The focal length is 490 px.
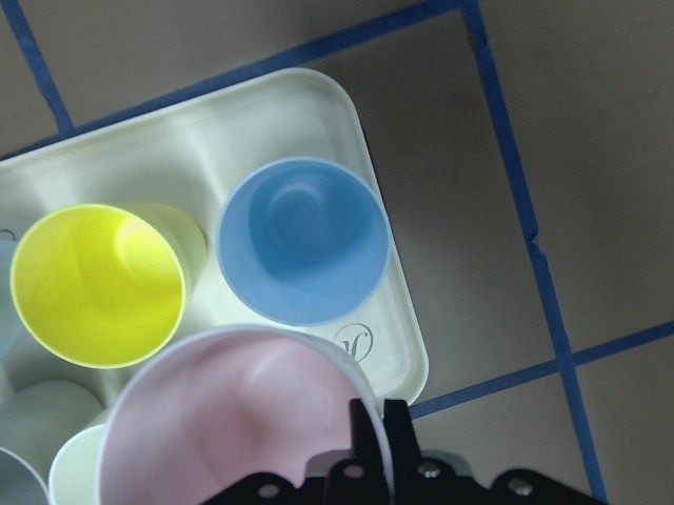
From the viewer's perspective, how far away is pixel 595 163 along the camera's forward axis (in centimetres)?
28.6

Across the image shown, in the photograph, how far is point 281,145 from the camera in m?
0.271

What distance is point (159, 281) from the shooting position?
0.920 feet

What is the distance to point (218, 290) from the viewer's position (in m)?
0.290

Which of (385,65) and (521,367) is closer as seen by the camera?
(385,65)

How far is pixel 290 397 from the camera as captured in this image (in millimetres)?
203

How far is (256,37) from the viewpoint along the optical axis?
26.4cm

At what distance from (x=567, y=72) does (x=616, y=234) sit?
0.334 ft

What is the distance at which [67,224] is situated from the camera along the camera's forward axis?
242 mm

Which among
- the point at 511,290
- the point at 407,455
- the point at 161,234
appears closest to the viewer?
the point at 407,455

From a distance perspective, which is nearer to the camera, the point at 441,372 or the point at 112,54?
the point at 112,54

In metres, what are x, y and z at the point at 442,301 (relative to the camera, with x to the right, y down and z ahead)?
(0.063, 0.031, 0.303)

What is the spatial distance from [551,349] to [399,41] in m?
0.211

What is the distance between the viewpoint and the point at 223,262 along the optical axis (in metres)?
0.240

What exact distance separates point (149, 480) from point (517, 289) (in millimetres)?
230

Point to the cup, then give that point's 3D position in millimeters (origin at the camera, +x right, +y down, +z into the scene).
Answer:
(233, 421), at (-44, 68, 196)

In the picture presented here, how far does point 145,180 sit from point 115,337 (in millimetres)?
87

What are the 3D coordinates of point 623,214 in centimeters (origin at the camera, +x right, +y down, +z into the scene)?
(17.1, -2.3, 29.4)
